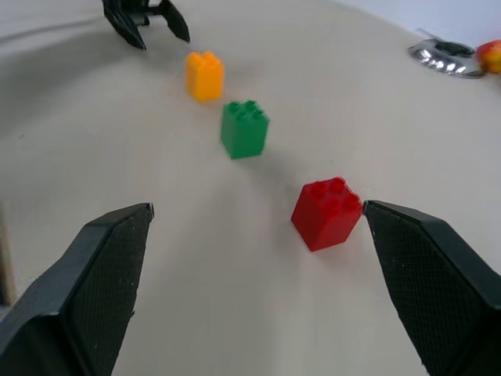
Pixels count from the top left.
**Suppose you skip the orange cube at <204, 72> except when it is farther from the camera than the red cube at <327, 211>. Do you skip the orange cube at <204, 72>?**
no

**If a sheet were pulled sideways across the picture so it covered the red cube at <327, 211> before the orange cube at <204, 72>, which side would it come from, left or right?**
right

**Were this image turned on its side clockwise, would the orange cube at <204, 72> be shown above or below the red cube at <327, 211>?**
above

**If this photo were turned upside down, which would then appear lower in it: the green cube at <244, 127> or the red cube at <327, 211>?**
the green cube

